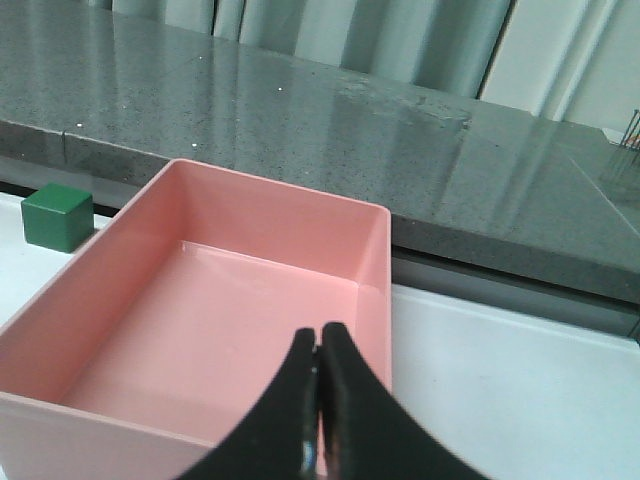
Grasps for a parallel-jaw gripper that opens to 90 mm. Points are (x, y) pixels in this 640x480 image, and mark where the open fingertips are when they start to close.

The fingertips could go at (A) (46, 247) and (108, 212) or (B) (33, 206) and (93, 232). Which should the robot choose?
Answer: B

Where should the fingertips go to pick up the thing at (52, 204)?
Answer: [[11, 223], [89, 235]]

